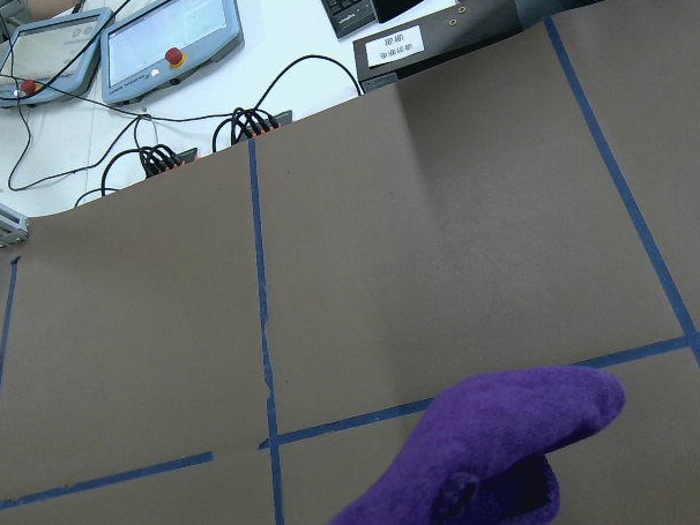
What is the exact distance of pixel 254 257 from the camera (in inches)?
25.46

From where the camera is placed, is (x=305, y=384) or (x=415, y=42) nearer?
(x=305, y=384)

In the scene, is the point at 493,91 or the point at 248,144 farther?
the point at 248,144

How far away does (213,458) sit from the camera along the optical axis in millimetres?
563

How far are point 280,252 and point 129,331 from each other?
0.711ft

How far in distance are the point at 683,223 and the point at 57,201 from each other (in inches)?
38.36

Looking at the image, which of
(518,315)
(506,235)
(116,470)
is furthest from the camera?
(116,470)

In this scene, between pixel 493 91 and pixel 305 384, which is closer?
pixel 305 384

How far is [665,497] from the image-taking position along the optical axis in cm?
41.3

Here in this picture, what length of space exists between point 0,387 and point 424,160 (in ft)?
2.041

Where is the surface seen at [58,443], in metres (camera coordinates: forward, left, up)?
(0.640, 0.347, -0.216)

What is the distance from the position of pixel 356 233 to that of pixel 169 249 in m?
0.260

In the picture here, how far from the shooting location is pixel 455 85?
0.642m

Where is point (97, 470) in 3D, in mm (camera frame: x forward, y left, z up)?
(607, 285, -235)

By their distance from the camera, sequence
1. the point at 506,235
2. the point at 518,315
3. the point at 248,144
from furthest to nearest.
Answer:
the point at 248,144 → the point at 506,235 → the point at 518,315

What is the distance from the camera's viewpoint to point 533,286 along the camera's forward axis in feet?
1.690

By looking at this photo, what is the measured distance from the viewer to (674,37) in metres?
0.565

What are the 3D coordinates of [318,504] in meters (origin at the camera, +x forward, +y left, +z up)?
(0.506, 0.030, -0.230)

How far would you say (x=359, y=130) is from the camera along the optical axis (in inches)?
26.26

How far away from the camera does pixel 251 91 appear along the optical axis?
904 millimetres

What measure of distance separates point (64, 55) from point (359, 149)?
818mm

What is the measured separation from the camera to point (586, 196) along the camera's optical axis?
531 mm

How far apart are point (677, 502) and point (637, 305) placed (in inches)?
6.41
